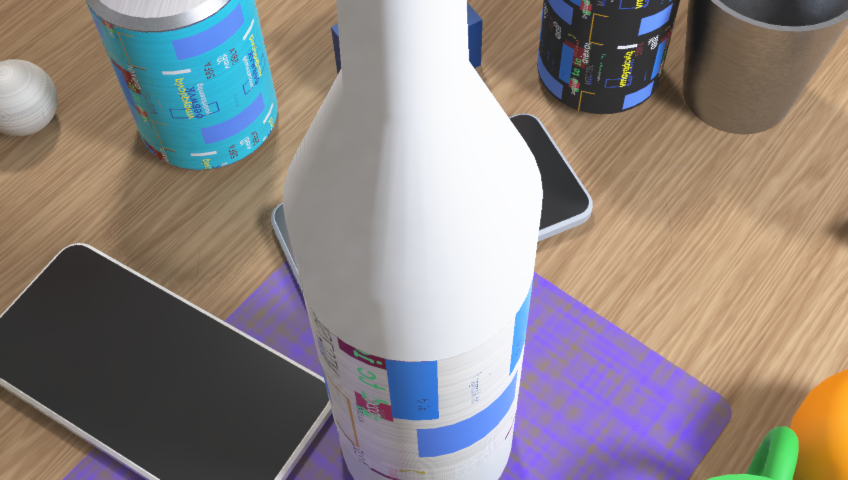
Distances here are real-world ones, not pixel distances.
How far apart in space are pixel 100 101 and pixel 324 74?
4.84 inches

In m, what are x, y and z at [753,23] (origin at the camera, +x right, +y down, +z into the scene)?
(0.148, -0.097, 0.469)

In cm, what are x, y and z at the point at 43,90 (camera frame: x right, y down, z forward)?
(-19.6, -7.7, 53.8)

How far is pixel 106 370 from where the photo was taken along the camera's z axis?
1.554 feet

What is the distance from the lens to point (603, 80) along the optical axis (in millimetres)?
528

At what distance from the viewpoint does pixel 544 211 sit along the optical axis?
51.4 centimetres

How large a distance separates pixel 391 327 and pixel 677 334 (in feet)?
0.748

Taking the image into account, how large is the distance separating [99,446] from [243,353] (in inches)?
2.89

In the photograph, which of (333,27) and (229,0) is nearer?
(229,0)

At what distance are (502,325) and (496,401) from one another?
5.7 centimetres

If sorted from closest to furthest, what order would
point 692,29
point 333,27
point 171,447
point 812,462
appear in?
point 812,462 < point 171,447 < point 692,29 < point 333,27

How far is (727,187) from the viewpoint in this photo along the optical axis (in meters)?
0.530

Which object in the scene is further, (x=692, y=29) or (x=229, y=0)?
(x=692, y=29)

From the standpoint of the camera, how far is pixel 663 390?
1.544 ft

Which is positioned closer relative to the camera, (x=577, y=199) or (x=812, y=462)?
(x=812, y=462)

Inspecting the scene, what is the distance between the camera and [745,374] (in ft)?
1.558

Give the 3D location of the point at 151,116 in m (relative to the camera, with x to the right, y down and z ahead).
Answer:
(-0.132, -0.060, 0.508)

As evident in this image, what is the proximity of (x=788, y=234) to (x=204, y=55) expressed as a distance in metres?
0.293

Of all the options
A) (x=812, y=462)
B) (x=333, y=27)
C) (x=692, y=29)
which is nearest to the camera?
(x=812, y=462)

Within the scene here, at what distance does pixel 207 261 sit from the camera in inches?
20.24

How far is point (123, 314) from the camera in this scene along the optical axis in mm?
489

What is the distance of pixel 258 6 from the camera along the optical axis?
60.6cm

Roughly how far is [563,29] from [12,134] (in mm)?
288
